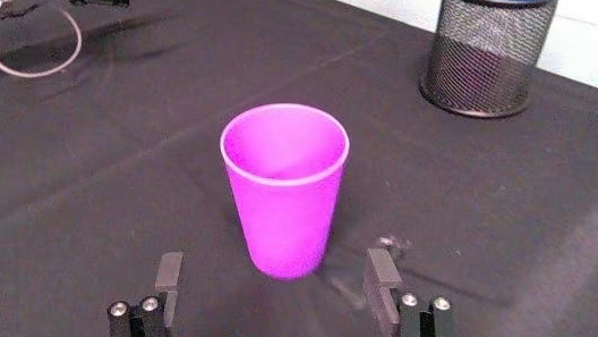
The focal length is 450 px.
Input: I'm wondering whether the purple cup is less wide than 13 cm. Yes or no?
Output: Yes
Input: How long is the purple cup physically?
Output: About 9.2 cm
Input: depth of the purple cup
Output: About 25.9 cm
